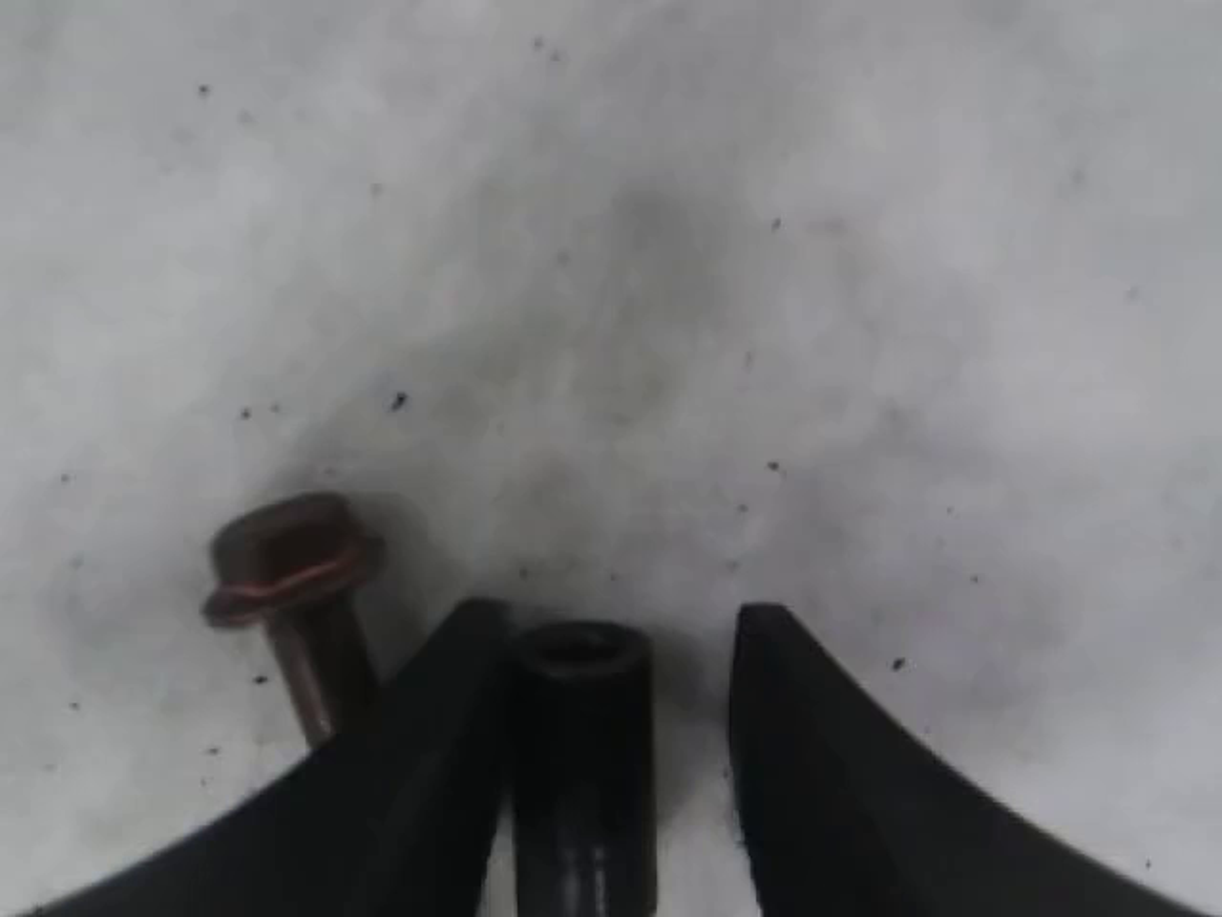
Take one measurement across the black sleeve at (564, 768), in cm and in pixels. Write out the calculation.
Actual span ≈ 1.7 cm
Opposite edges: (510, 768), (653, 768)
Apparent span = 653 - 510 = 143 px
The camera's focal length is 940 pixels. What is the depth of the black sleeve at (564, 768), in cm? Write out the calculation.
Depth = focal length * actual span / apparent span = 940 * 1.7 / 143 = 11.2 cm
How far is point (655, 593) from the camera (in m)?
0.123
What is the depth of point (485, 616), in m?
0.109
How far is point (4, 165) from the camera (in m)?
0.109
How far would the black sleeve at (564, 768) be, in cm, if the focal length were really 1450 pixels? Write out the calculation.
Depth = focal length * actual span / apparent span = 1450 * 1.7 / 143 = 17.2 cm
